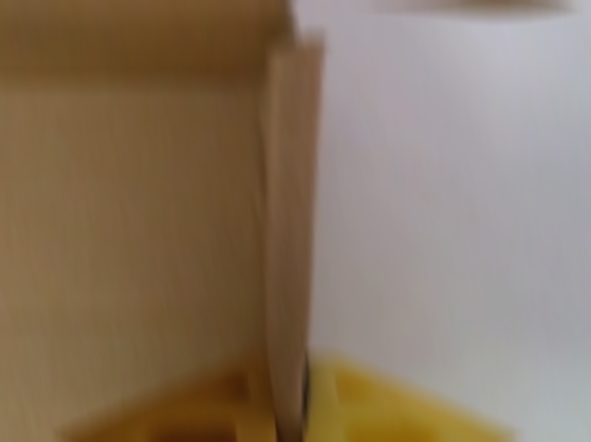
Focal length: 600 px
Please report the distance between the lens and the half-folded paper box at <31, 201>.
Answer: 114 mm
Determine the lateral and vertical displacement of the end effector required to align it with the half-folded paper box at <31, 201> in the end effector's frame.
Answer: Left 51 mm, up 17 mm
